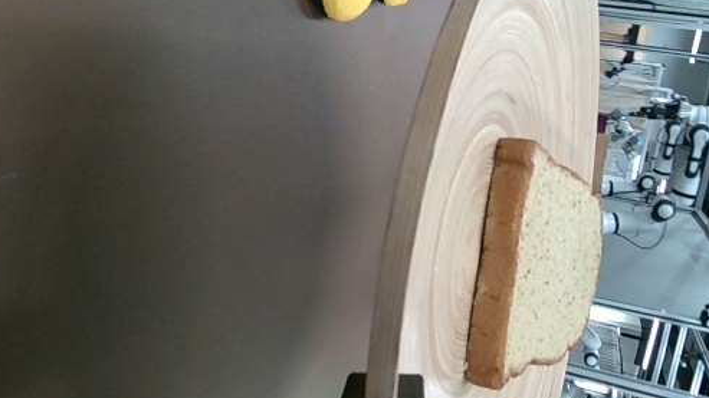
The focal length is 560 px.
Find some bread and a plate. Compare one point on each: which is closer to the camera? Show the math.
Bread: pixel (544, 262), depth ≈ 24.7 cm
Plate: pixel (430, 163), depth ≈ 13.0 cm
Compare the depths: 13.0 < 24.7
Answer: plate
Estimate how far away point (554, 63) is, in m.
0.27
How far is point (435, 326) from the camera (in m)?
0.20
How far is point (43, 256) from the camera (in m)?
0.20
